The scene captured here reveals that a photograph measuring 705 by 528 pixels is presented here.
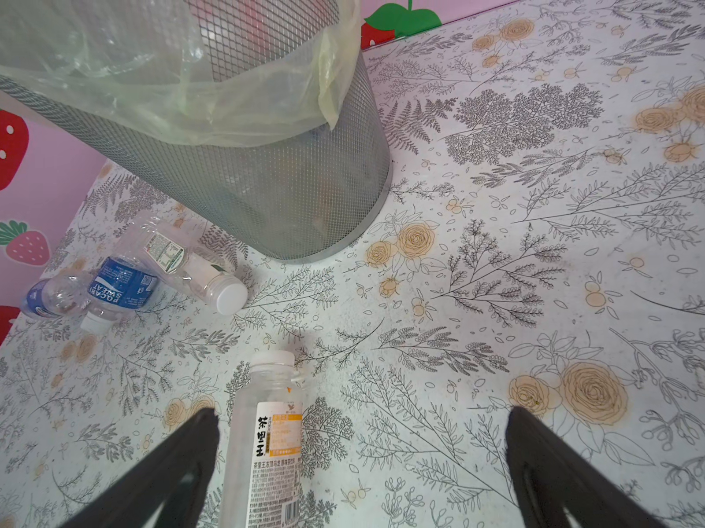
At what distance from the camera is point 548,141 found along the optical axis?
0.29 m

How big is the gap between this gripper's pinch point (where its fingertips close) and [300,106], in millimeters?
172

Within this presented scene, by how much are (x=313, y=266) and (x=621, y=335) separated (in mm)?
283

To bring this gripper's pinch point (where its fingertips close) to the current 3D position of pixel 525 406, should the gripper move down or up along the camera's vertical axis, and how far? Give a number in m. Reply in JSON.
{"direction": "down", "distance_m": 0.051}

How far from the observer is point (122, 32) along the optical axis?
0.413 feet

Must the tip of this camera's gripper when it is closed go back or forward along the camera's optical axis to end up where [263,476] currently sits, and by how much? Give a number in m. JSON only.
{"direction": "forward", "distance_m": 0.127}

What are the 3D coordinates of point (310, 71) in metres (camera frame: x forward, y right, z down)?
(0.176, -0.025, -0.109)

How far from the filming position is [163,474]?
0.07 m

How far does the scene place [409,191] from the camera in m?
0.34

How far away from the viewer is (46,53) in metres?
0.12

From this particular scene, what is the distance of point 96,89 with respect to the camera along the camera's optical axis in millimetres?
135

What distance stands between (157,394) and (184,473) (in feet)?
1.15

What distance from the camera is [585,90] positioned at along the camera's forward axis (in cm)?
30.0

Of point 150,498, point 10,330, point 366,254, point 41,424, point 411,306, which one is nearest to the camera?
point 150,498

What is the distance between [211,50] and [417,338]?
239mm

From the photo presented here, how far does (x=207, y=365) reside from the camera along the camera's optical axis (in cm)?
35.0

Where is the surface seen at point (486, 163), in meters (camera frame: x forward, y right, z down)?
(0.312, 0.145, -0.101)

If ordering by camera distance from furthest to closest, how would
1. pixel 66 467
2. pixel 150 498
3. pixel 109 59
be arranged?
pixel 66 467 → pixel 109 59 → pixel 150 498

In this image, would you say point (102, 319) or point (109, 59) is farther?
point (102, 319)

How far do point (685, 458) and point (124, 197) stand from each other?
804 mm

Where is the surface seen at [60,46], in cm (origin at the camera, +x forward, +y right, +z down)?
(12.3, -11.9, -8.4)

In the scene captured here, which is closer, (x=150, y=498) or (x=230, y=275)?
(x=150, y=498)

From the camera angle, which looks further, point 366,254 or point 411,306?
point 366,254

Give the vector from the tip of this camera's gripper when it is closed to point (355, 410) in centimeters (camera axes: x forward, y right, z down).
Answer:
(17.1, 0.1, 7.3)

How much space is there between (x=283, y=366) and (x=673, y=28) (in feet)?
1.65

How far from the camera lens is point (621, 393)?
0.20 meters

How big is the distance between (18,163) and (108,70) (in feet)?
2.45
